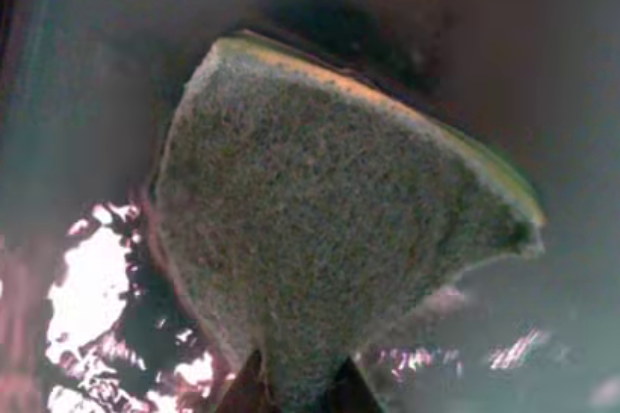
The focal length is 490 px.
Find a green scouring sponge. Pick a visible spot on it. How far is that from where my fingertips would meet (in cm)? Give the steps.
Where the fingertips would meet: at (294, 379), depth: about 9.5 cm
Green scouring sponge: at (325, 204), depth: about 8.1 cm
Forward = object depth - fingertip depth = 8.1 - 9.5 = -1.4 cm
Right of the fingertips: about 0.5 cm
Down from the fingertips: about -3.4 cm
Total distance = sqrt(forward^2 + right^2 + down^2) = sqrt((-1.4)^2 + 0.5^2 + (-3.4)^2) = 3.7 cm
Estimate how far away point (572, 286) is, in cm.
10.5
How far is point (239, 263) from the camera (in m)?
0.08
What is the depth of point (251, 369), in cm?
8.2
